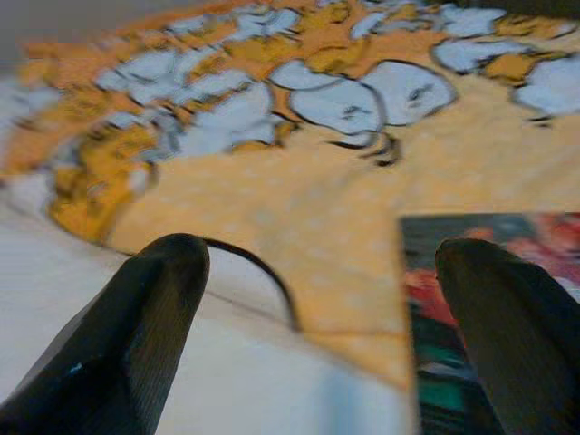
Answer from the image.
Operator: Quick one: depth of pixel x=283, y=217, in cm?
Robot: I'd say 29cm.
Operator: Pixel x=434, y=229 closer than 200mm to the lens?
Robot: no
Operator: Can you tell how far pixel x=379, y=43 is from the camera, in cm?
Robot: 55cm from the camera.
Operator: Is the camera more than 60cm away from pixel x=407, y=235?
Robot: no
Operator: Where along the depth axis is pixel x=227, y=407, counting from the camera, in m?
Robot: Somewhere near 0.22m.
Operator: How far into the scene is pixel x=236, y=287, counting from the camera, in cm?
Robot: The camera is 25cm from pixel x=236, y=287.
